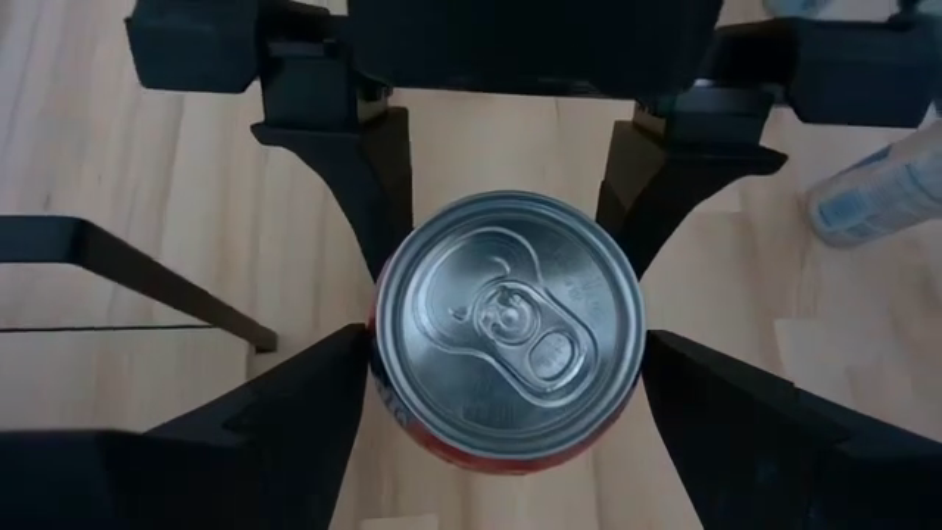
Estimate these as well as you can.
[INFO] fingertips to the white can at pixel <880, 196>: 0.318 m
